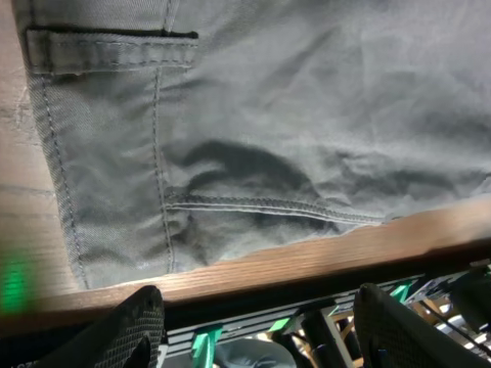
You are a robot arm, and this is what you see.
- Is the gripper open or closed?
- It is open.
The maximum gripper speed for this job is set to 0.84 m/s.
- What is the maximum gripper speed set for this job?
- The maximum gripper speed is set to 0.84 m/s.
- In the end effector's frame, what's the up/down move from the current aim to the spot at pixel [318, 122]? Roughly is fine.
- Up: 3 centimetres.
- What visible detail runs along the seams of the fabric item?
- Lines of stitching run along its seams.
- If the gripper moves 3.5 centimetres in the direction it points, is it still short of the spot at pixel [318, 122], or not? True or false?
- True.
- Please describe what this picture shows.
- A grey, wrinkled garment lies on a wooden surface, with two dark gripper fingers visible along the lower edge of the view.
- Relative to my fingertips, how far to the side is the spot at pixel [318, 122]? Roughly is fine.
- Right: 3 centimetres.
